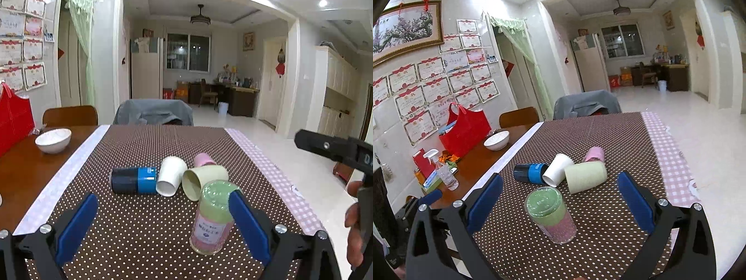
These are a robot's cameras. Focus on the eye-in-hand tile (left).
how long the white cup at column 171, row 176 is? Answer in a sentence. It's about 10.8 cm long.
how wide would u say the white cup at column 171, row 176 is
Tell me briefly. About 6.1 cm.
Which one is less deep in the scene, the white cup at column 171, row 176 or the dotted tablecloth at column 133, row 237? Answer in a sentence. It looks like the dotted tablecloth is nearer.
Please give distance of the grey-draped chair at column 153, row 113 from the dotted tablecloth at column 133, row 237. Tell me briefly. Just about 89.2 cm.
